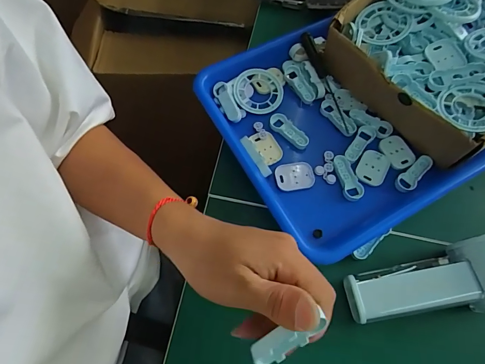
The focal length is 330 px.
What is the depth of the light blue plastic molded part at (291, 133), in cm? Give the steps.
Endpoints: (270, 116), (308, 144)
True size ≈ 5.2 cm
Size in pixels = √((308 - 270)² + (144 - 116)²) = 47 px
Depth = focal length · true size / size in pixels = 330 · 5.2 / 47 = 36.5 cm
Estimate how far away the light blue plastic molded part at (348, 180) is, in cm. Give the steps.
Endpoints: (334, 156), (358, 199)
True size ≈ 5.1 cm
Size in pixels = √((358 - 334)² + (199 - 156)²) = 49 px
Depth = focal length · true size / size in pixels = 330 · 5.1 / 49 = 34.3 cm
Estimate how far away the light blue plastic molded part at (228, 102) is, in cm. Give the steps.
Endpoints: (218, 82), (236, 122)
True size ≈ 5.1 cm
Size in pixels = √((236 - 218)² + (122 - 82)²) = 44 px
Depth = focal length · true size / size in pixels = 330 · 5.1 / 44 = 38.2 cm
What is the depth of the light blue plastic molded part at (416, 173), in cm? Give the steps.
Endpoints: (430, 158), (398, 190)
True size ≈ 4.8 cm
Size in pixels = √((430 - 398)² + (190 - 158)²) = 45 px
Depth = focal length · true size / size in pixels = 330 · 4.8 / 45 = 35.2 cm
